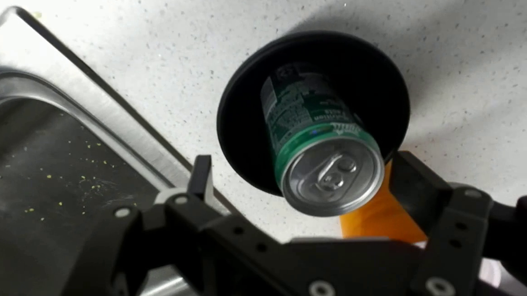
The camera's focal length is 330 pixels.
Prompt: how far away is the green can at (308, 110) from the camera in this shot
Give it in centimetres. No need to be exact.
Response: 19

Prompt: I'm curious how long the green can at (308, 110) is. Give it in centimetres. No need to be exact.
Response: 10

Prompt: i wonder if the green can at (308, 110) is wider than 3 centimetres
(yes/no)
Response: Yes

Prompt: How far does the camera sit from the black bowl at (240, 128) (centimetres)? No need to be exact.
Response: 25

